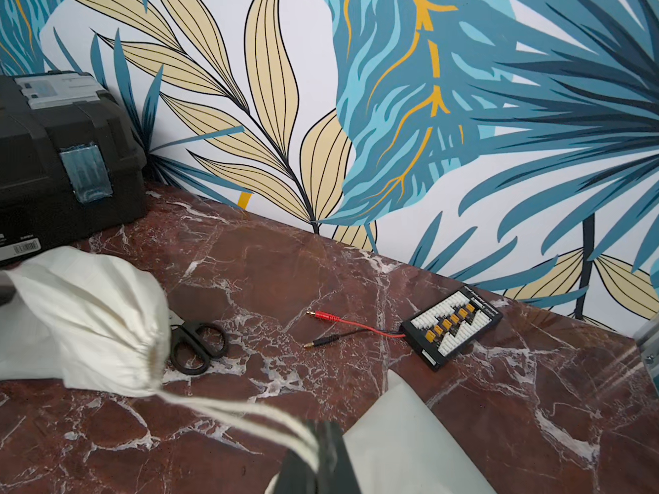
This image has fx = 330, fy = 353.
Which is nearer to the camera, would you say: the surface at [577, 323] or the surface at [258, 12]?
Should be the surface at [258, 12].
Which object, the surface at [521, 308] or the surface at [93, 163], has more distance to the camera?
Probably the surface at [521, 308].
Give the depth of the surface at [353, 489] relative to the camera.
69 mm or so.
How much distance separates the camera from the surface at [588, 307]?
Estimated at 545 mm.
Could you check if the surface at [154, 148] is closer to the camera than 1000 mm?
yep
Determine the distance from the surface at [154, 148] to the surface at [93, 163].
Around 170 mm.
